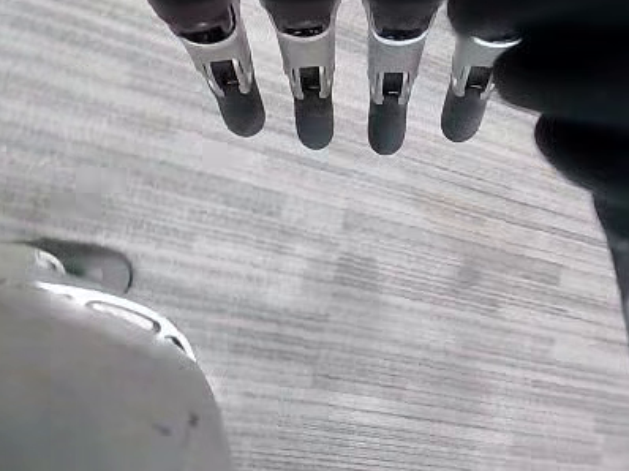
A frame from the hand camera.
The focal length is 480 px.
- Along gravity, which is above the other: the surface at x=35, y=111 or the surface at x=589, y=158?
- the surface at x=589, y=158
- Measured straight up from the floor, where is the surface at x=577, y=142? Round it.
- about 21 inches
